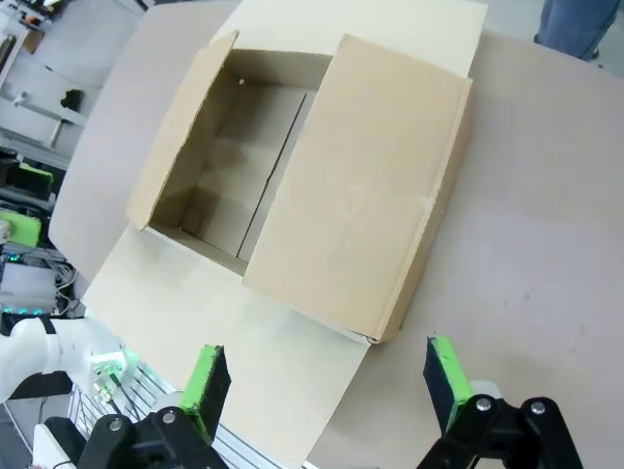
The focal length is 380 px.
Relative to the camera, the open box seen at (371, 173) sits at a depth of 29.9cm.
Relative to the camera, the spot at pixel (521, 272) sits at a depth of 34.6cm.
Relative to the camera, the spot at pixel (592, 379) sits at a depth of 29.2cm.
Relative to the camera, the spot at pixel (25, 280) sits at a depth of 173.0cm.
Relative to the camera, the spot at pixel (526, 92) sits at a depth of 36.9cm.
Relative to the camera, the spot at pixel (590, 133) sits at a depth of 33.1cm.
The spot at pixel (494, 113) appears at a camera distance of 38.2cm.
